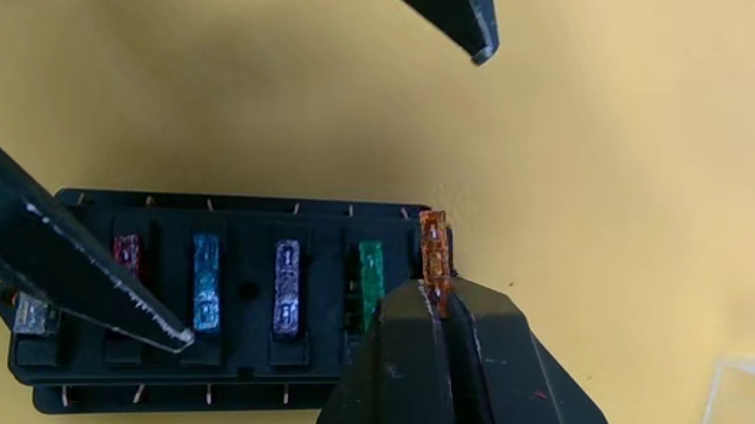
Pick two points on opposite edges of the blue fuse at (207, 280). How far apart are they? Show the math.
True size ≈ 2.1 cm
Edge pixels: (207, 234), (207, 333)
Size in the image = 333 − 234 = 99 px
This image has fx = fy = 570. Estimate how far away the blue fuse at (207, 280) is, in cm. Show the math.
Depth = focal length × true size / size in the image = 570 × 2.1 / 99 = 12.1 cm
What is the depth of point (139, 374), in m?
0.12
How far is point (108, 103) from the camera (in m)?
0.14
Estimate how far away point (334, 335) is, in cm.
12.5
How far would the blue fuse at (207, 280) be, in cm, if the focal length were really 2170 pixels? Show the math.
Depth = focal length × true size / size in the image = 2170 × 2.1 / 99 = 46.0 cm
